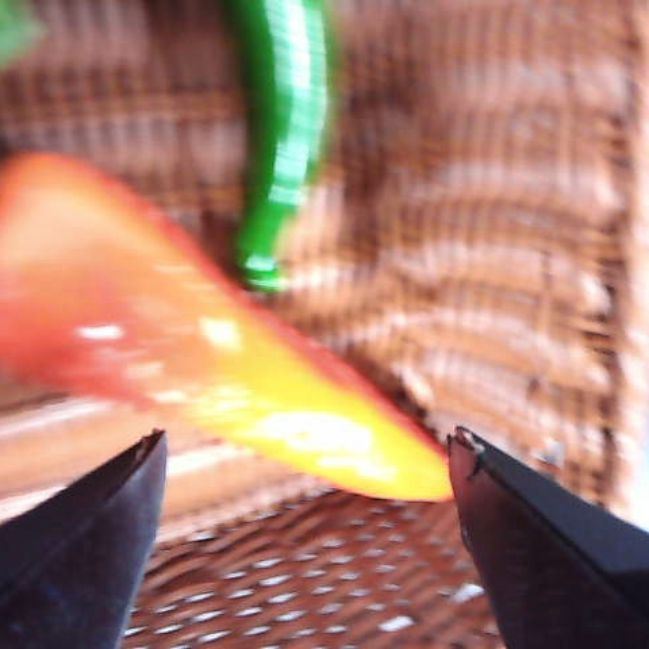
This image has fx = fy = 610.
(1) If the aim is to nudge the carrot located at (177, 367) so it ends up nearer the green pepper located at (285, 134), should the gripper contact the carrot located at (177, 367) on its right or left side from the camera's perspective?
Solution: left
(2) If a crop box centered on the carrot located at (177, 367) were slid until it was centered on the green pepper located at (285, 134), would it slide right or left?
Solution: right
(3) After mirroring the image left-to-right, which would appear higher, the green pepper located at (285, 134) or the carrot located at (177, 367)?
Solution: the green pepper
